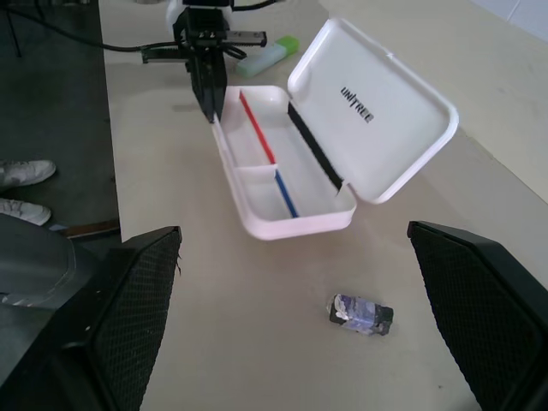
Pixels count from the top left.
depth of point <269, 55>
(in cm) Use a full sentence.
Point <269, 55> appears at a camera distance of 43.8 cm.
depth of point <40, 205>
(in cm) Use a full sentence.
Point <40, 205> appears at a camera distance of 110.4 cm.
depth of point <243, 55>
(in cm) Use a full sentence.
Point <243, 55> appears at a camera distance of 38.2 cm.
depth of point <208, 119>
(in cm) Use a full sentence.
Point <208, 119> appears at a camera distance of 32.4 cm.
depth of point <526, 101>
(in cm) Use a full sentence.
Point <526, 101> appears at a camera distance of 45.4 cm.
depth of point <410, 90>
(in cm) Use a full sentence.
Point <410, 90> appears at a camera distance of 24.6 cm.
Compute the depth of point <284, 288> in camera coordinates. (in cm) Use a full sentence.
Judging by eye, point <284, 288> is 24.7 cm from the camera.
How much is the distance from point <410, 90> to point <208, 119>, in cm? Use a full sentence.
The distance from point <410, 90> to point <208, 119> is 18.0 cm.
